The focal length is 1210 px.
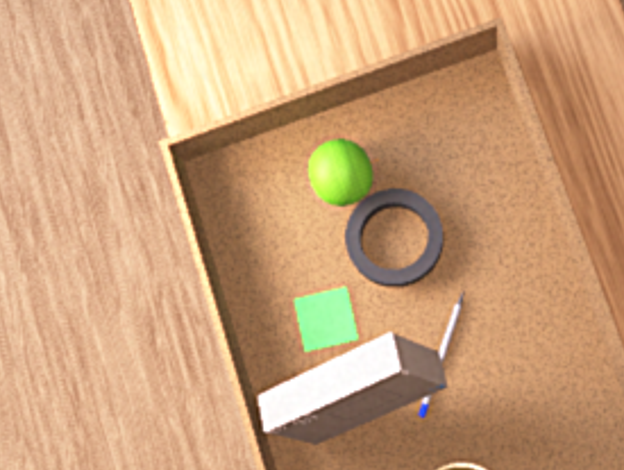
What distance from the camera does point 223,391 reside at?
7.031 feet

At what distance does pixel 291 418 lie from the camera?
124.5cm

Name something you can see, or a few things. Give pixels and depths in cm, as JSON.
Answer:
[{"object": "box", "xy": [352, 389], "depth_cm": 120.8}, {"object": "tile", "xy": [325, 319], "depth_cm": 136.4}]

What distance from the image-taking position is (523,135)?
1374mm

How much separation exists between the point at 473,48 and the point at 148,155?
1.01 m

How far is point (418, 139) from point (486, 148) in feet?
0.26

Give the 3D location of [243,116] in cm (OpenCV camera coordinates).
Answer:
(-7.6, -13.1, 135.5)

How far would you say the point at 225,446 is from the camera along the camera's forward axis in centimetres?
212.2

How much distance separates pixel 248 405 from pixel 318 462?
0.11m

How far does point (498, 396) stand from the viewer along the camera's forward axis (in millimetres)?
1319

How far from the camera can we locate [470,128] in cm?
138.5

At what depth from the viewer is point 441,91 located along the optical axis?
1.40 metres

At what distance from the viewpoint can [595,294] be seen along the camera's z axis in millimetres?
1255

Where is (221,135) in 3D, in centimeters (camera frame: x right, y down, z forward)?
(-10.4, -11.4, 138.5)
